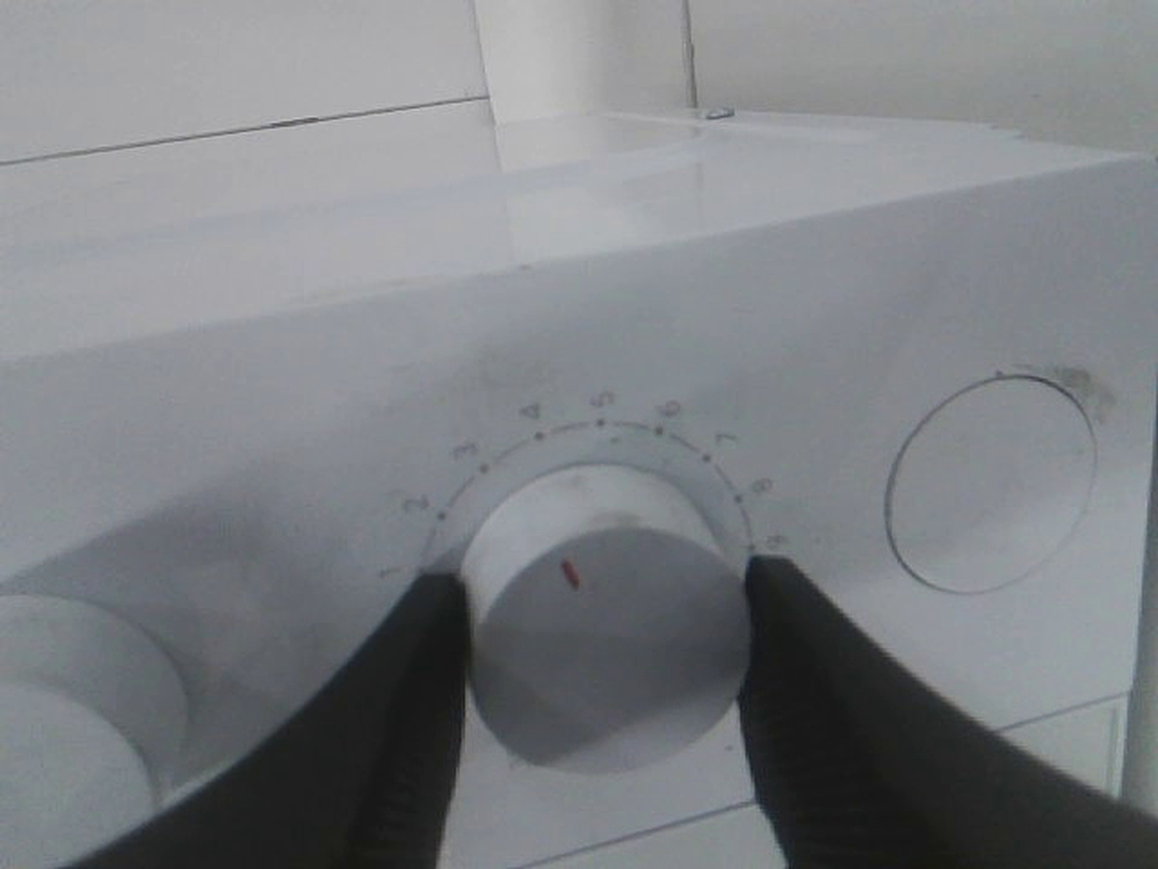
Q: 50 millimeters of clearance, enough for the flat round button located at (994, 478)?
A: Yes
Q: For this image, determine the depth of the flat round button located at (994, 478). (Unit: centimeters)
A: 13.7 centimeters
